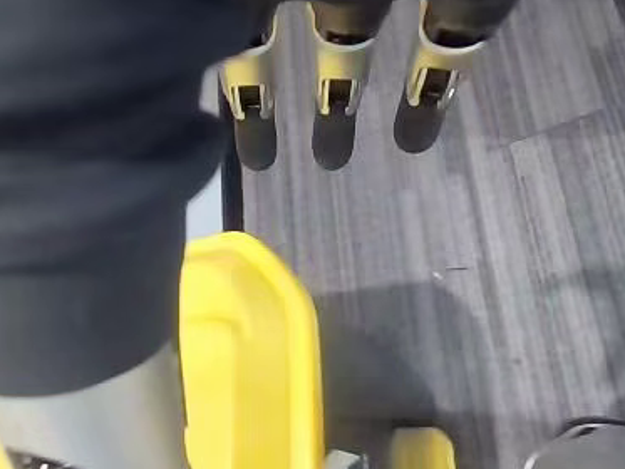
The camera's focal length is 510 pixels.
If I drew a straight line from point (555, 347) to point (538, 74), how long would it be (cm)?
36.2 centimetres
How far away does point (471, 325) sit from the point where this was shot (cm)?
66.0 centimetres
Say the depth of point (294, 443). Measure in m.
0.262 metres
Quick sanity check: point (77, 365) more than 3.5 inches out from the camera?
no
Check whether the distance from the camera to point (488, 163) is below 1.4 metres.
yes
